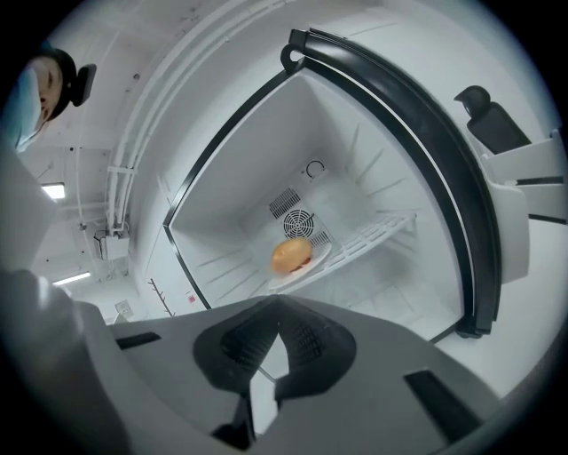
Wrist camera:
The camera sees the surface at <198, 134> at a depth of 102cm.
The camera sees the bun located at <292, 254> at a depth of 25cm.
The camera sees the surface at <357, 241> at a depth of 21cm.
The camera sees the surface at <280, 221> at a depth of 37cm.
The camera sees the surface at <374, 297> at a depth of 27cm.
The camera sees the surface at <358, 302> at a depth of 29cm.
